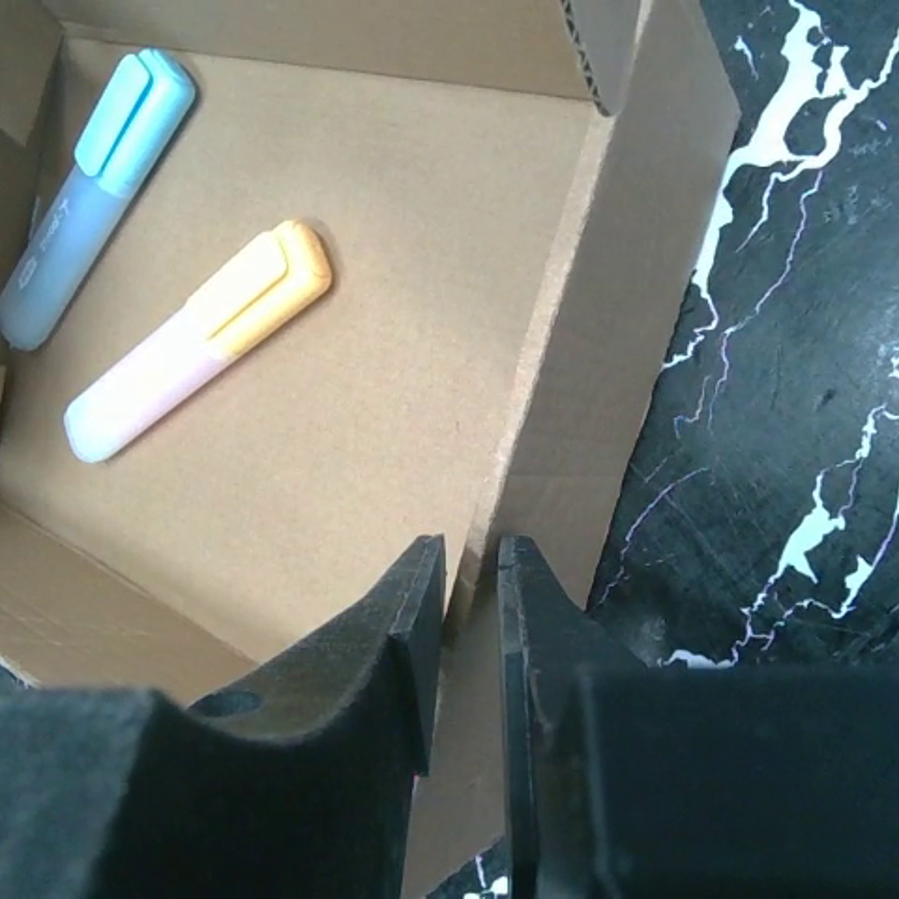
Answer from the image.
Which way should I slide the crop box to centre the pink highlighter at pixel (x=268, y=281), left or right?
left
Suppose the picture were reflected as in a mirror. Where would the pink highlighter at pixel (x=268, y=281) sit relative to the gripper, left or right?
right
